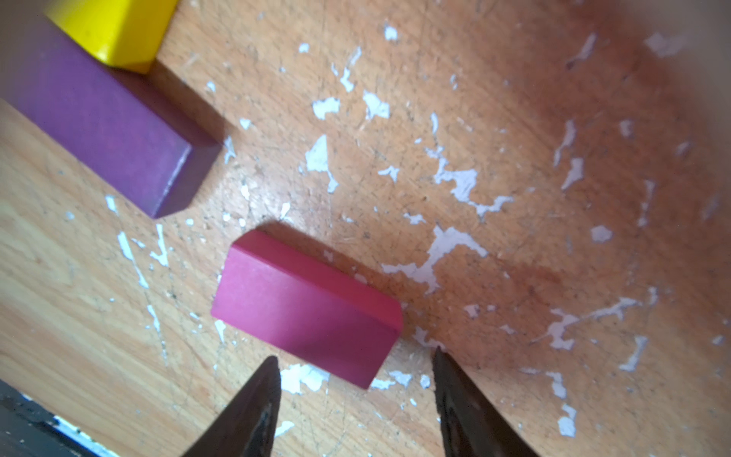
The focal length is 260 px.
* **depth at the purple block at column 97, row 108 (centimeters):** 7
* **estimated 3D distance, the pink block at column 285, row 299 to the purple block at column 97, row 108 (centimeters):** 8
